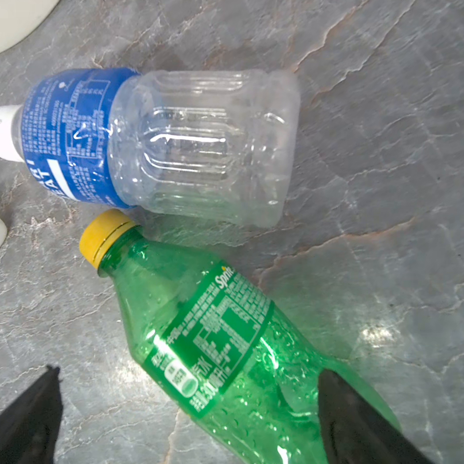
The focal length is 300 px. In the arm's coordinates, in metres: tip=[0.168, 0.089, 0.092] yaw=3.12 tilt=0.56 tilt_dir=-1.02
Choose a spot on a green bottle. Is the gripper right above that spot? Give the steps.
Green bottle: at (218, 352)
Where the gripper would land: (203, 357)
Gap right in the picture ≈ 0.006 m
Gap up in the picture ≈ 0.001 m
Picture right, in the arm's axes = (cos(yaw), sin(yaw)) = (cos(3.12), sin(3.12)) = (-1.000, 0.022)
Picture up, in the arm's axes = (-sin(yaw), cos(yaw)) = (-0.022, -1.000)
Move = gap right × picture right + gap up × picture up = 0.006 × (-1.000, 0.022) + 0.001 × (-0.022, -1.000) = (-0.006, -0.001) m
Goal = tip + move = (0.168, 0.089) + (-0.006, -0.001) = (0.162, 0.088) m
Distance to move = √((-0.006)² + (-0.001)²) = 0.006 m
Lined up (within 0.02 m)? 0.006 < 0.02, so yes
